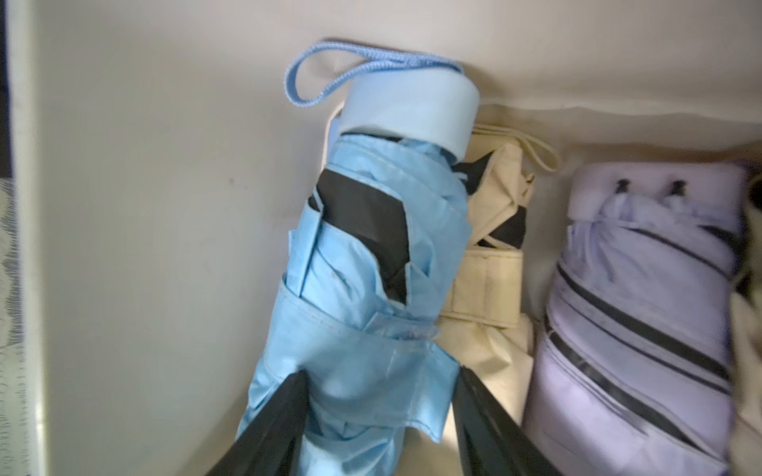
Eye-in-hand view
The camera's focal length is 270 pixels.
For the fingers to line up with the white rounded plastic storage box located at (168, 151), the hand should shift 2.6in left.
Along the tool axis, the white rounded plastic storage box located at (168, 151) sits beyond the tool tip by 0.9in.
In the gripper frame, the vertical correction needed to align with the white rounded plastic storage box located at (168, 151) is 2.8in up.
